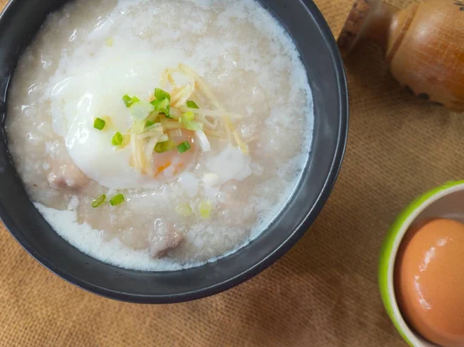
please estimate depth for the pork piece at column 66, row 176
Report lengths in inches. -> Approximately 13.1 in.
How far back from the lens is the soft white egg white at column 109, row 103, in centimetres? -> The soft white egg white at column 109, row 103 sits about 33.2 cm away.
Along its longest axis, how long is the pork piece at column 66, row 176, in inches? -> My estimate is 0.7 in.
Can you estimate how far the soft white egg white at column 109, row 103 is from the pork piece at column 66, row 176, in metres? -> Straight line: 0.036 m.
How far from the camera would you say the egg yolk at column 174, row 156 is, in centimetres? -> 33.3 cm, roughly.
